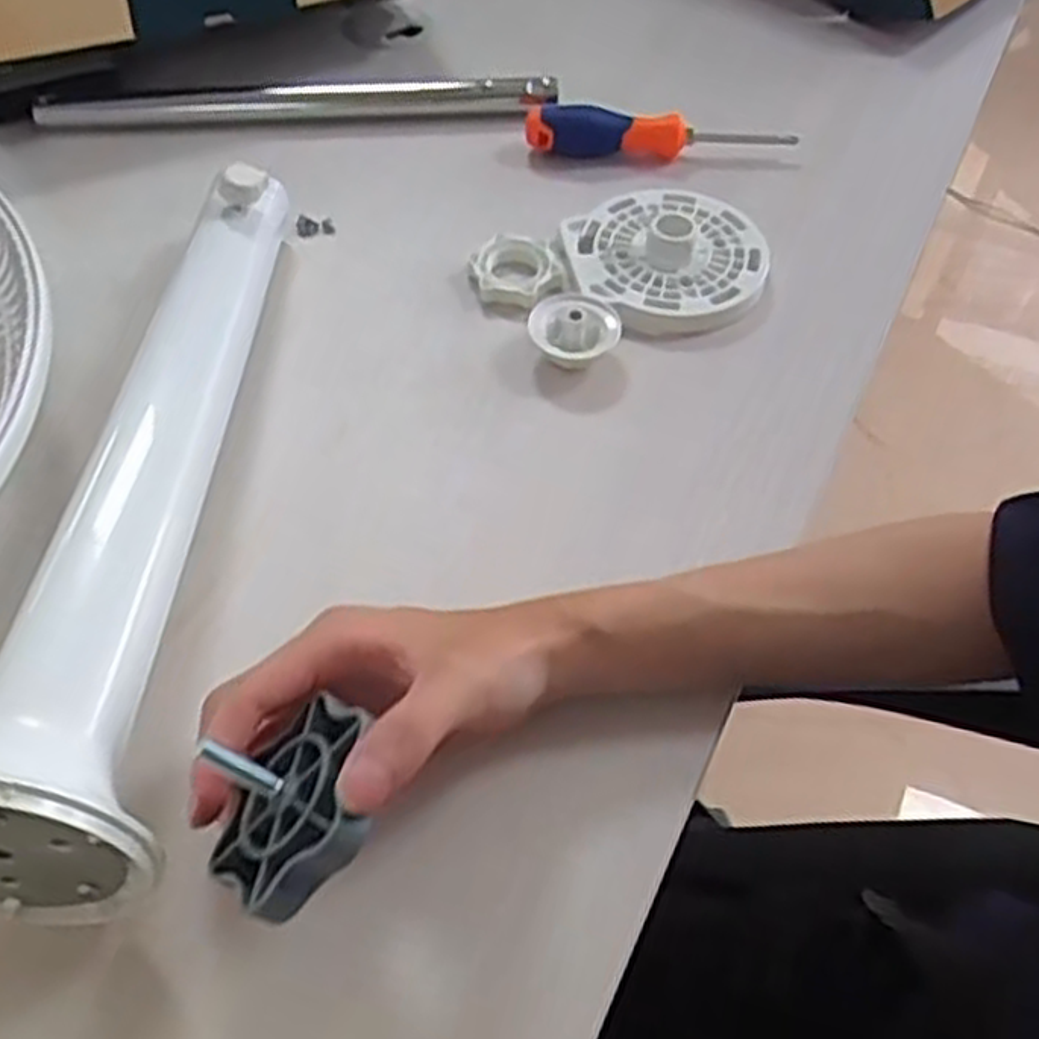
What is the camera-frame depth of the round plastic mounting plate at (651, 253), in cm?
65.1
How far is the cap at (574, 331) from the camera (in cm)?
60.3
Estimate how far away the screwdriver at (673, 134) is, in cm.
73.6
